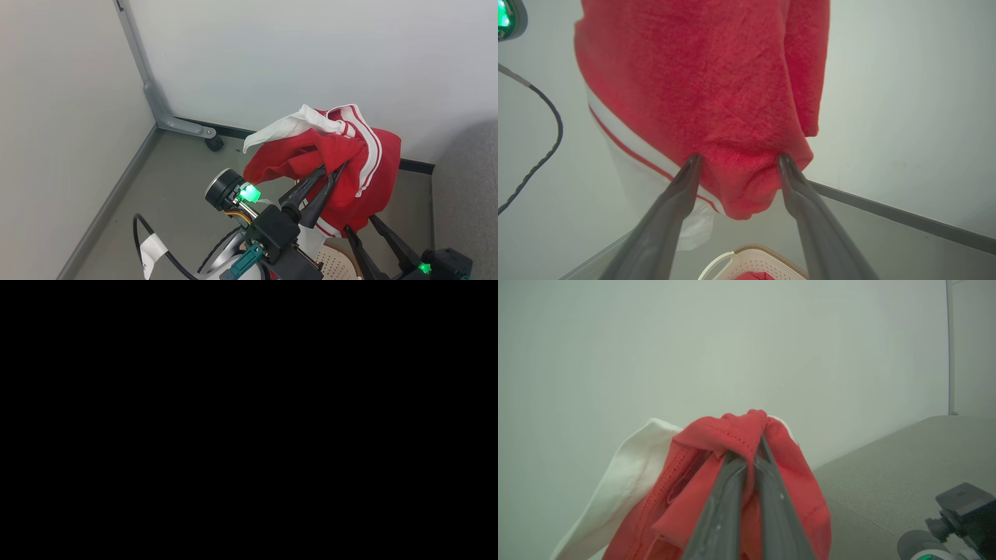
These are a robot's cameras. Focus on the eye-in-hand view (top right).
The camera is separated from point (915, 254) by 19.1 inches.
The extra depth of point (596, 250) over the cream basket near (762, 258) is 6.3 inches.
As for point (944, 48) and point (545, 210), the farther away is point (545, 210).
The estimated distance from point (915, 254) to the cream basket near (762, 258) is 16.2 inches.
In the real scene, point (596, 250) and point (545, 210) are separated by 8.8 inches, point to point.
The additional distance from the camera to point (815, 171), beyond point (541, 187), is 10.4 inches.
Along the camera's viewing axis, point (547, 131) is 16.7 inches out.
